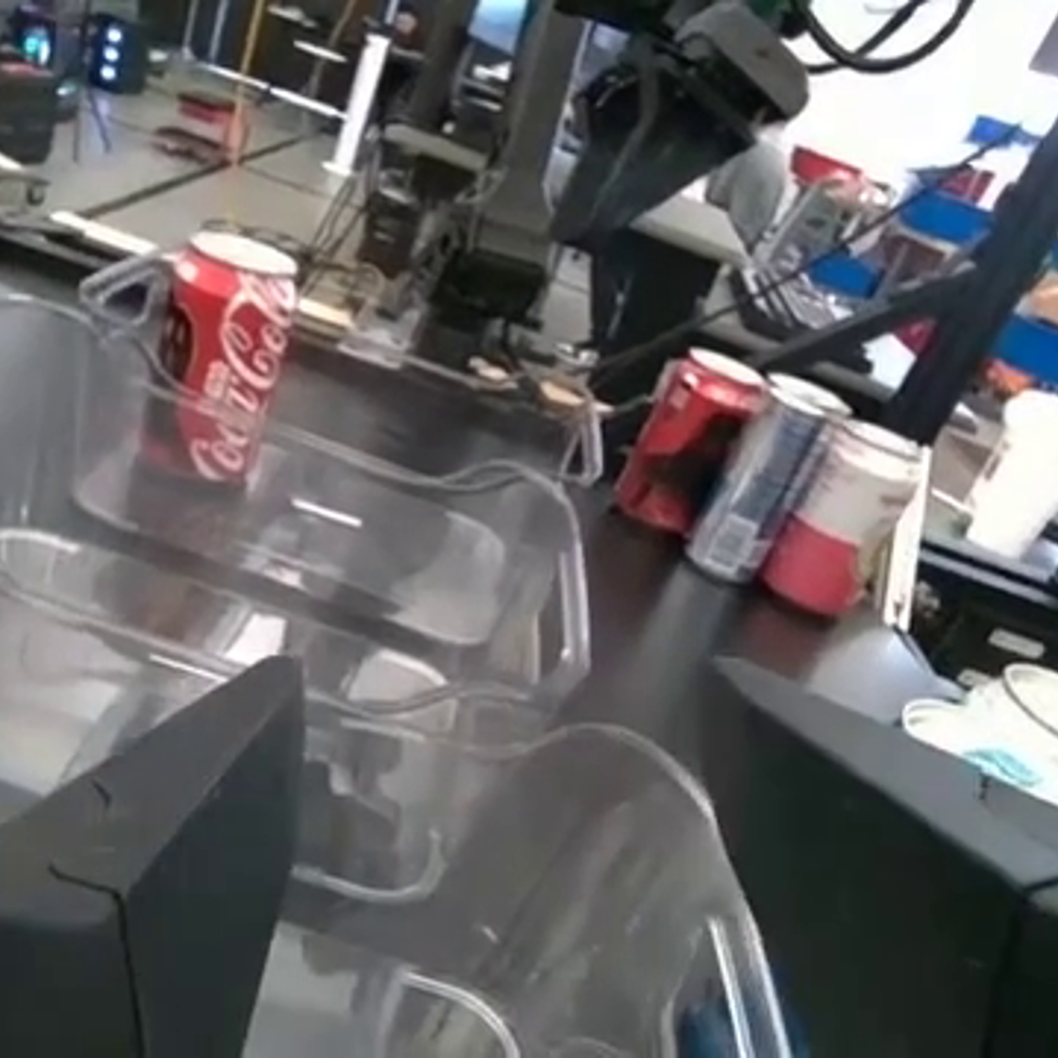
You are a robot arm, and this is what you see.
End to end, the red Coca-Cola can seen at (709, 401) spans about 12 cm.
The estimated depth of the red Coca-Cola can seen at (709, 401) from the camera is 64 cm.
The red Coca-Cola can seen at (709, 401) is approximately 6 cm in width.
